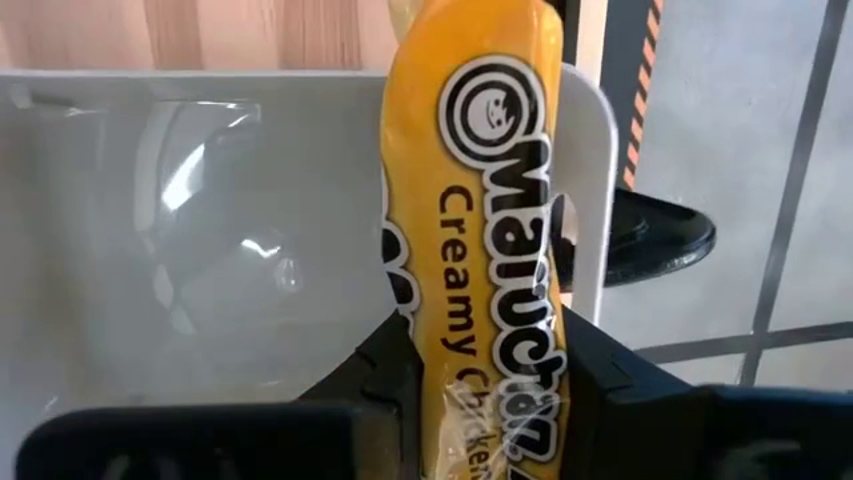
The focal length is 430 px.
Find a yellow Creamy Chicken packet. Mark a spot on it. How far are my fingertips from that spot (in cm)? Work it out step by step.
Where the fingertips would meet: pixel (477, 314), depth ≈ 10.9 cm
Yellow Creamy Chicken packet: pixel (469, 106), depth ≈ 6.1 cm
Ahead = object depth - fingertip depth = 6.1 - 10.9 = -4.8 cm
Right of the fingertips ≈ -0.6 cm
Down from the fingertips ≈ -3.7 cm
Total distance = sqrt(ahead^2 + right^2 + down^2) = sqrt((-4.8)^2 + (-0.6)^2 + (-3.7)^2) = 6.1 cm
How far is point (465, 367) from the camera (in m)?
0.07
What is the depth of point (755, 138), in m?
1.29
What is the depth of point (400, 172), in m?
0.07
